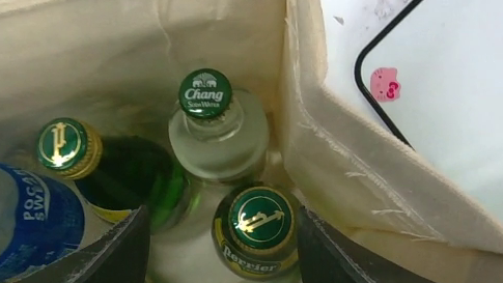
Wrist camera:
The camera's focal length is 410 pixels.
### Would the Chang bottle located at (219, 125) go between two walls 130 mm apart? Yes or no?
yes

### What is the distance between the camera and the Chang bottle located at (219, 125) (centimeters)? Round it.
21 cm

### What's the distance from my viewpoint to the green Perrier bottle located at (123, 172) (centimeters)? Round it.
23 cm

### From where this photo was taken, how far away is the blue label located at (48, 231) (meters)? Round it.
0.22 m

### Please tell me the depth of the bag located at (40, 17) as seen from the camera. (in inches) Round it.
6 in

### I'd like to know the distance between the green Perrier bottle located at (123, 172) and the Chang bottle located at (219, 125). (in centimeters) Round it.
6 cm

